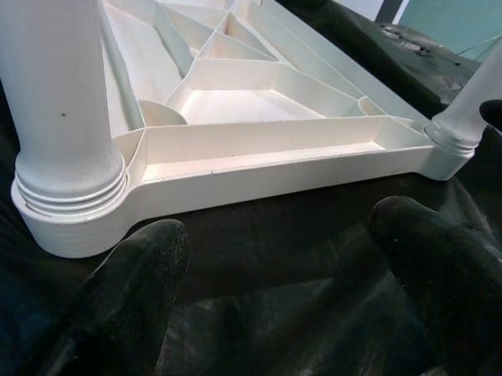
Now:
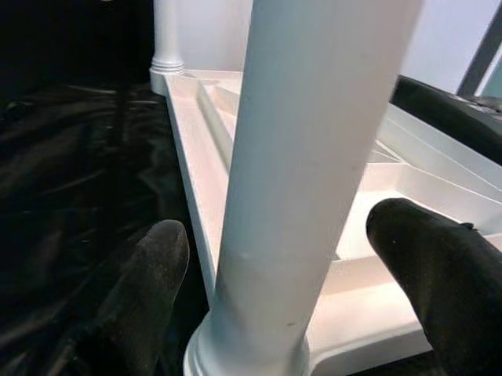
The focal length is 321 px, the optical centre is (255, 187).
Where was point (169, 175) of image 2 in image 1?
hidden
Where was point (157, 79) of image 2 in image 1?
out of view
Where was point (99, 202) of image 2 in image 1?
out of view
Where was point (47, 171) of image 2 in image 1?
out of view
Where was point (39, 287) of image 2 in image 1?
out of view
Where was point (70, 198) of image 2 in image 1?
out of view
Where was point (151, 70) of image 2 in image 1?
out of view
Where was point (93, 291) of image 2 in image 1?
on the gripper
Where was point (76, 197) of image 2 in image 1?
out of view
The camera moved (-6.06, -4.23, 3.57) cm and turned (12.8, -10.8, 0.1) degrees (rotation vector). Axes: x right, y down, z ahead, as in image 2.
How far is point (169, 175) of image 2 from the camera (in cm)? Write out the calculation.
In image 1: hidden, so can't triangulate
Depth ≈ 32.2 cm
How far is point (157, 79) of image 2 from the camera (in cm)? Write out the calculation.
In image 1: out of view, so can't triangulate
Depth ≈ 46.9 cm
